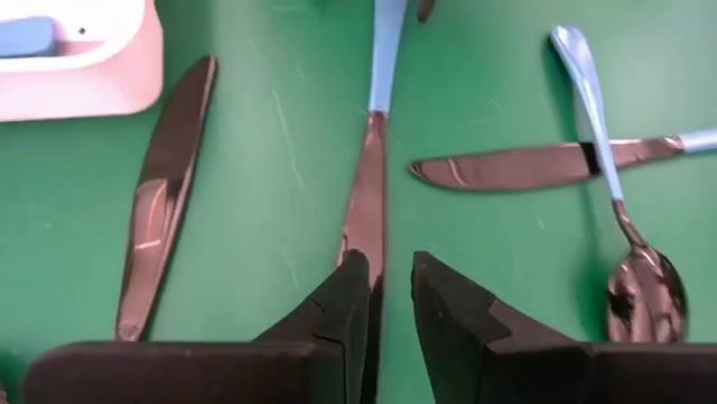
How far up or down in the gripper frame must the TCP shift to be aligned with the knife near <170, 157>?
up: 0.9 inches
how far is the spoon near <645, 297> in front of gripper along the direction its pointing
0.9 inches
Estimate how far the spoon near <645, 297> sits to the left or right of the gripper tips.
right: 4.0 inches
Would moving the gripper 1.1 inches in its pointing direction leave it still before the knife near <170, 157>? Answer yes or no.
yes
What vertical jog, in the gripper frame, puts the fingertips in line with the spoon near <645, 297>?
down: 1.0 inches
In order to align with the knife near <170, 157>, should the arm translate left or right?
left
